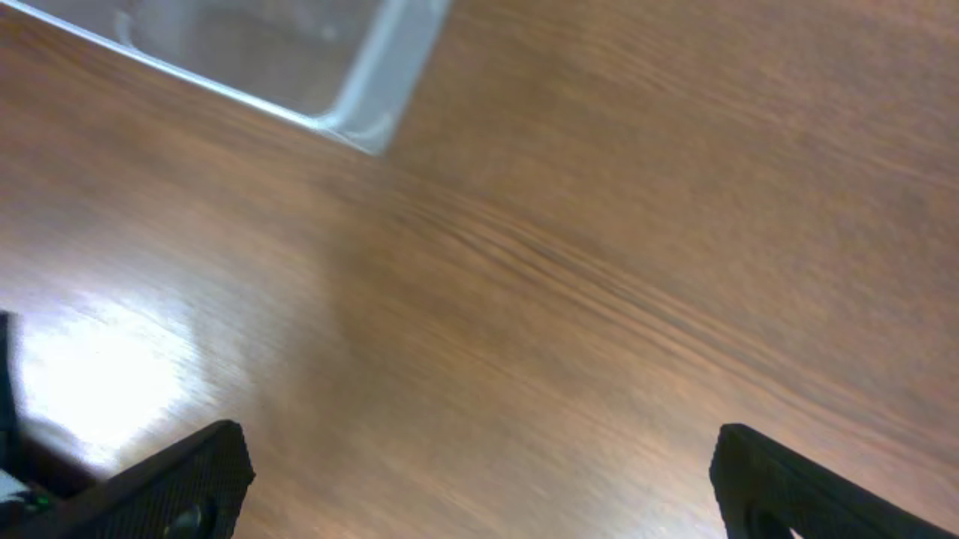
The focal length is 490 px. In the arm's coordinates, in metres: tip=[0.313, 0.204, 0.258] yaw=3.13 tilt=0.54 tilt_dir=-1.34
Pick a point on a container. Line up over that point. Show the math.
Container: at (318, 60)
Where the gripper would land: (528, 347)
Error right in the image ~ -0.173 m
Error up in the image ~ 0.234 m
Image right, in the arm's axes = (cos(yaw), sin(yaw)) = (cos(3.13), sin(3.13)) = (-1.000, 0.012)
Image up, in the arm's axes = (-sin(yaw), cos(yaw)) = (-0.012, -1.000)
Move = error right * image right + error up * image up = -0.173 * (-1.000, 0.012) + 0.234 * (-0.012, -1.000) = (0.170, -0.236) m
New position = tip + move = (0.313, 0.204) + (0.170, -0.236) = (0.483, -0.032) m
Length of the move = sqrt(0.170**2 + (-0.236)**2) = 0.291 m
Lined up before the move (within 0.02 m)? 0.291 >= 0.02, so no
